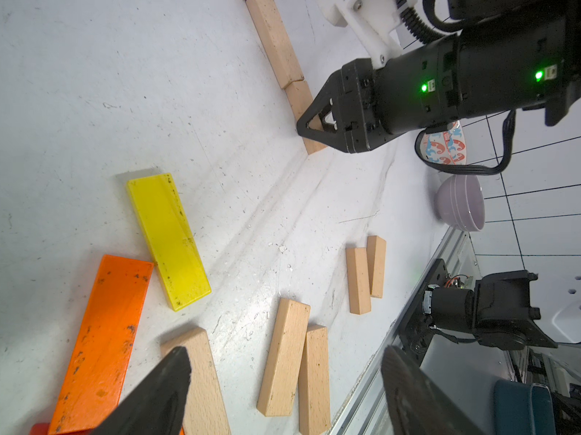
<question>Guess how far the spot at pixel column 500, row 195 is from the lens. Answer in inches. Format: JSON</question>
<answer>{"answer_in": 22.2}</answer>
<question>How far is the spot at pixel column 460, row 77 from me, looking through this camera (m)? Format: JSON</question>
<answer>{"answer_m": 0.166}</answer>
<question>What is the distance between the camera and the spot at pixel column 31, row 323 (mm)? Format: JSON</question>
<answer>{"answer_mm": 129}</answer>
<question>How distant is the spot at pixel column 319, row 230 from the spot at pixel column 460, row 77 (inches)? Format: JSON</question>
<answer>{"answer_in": 6.9}</answer>
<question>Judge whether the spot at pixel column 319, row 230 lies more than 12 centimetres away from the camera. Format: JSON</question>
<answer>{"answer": true}</answer>
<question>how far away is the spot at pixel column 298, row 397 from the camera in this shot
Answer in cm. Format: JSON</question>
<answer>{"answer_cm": 23.8}</answer>
